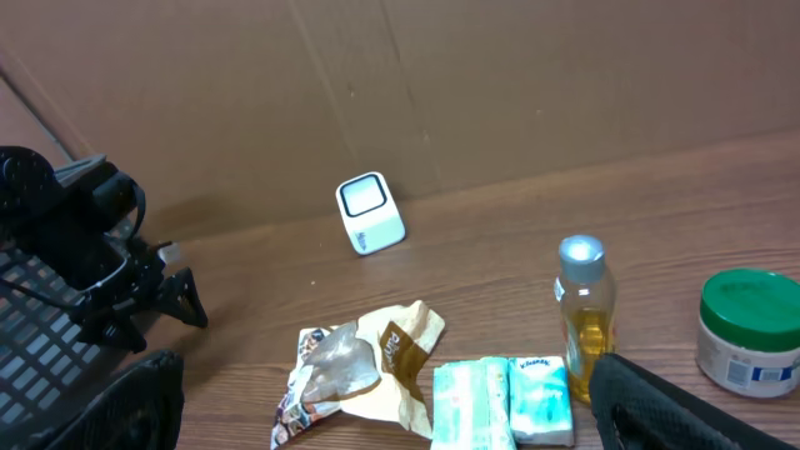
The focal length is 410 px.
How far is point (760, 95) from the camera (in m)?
0.567
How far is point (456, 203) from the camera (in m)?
0.722
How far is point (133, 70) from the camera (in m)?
0.770
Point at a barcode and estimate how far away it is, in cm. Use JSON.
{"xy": [738, 369], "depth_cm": 31.2}
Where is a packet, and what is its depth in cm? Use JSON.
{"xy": [538, 376], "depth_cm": 37.3}
